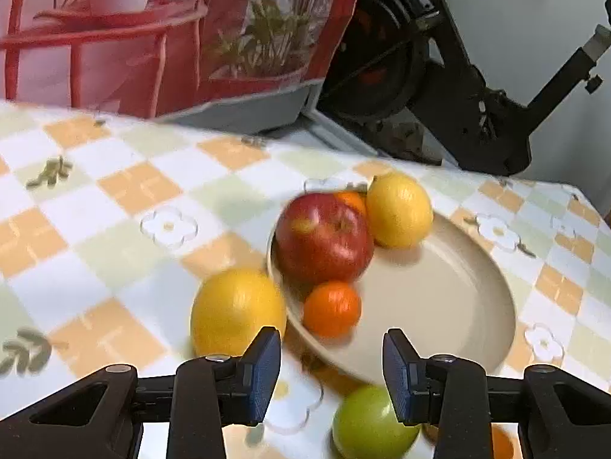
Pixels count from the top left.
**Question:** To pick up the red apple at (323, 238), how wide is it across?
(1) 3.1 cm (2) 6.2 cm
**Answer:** 2

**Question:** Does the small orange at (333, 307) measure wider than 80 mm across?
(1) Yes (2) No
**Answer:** 2

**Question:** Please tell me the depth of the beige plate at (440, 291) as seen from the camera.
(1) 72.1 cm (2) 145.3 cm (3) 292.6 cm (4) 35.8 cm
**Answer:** 4

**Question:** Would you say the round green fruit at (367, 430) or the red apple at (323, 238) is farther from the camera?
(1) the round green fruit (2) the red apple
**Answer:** 2

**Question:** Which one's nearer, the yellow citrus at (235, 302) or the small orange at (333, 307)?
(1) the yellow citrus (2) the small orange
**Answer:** 1

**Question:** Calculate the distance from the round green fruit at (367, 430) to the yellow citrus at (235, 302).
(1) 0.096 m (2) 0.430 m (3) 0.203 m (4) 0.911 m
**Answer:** 1

